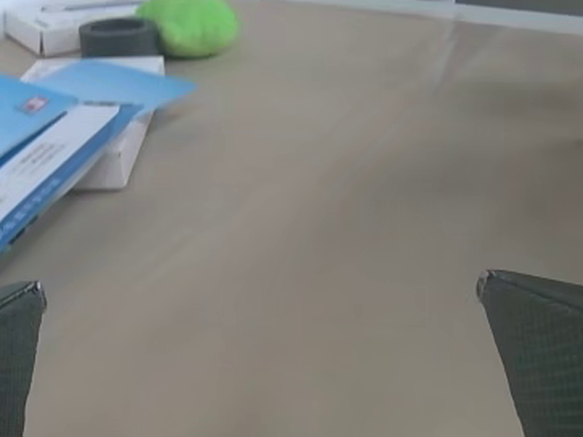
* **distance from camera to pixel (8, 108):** 34 cm
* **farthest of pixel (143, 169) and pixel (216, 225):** pixel (143, 169)
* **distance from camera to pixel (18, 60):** 55 cm
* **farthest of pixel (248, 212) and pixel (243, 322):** pixel (248, 212)
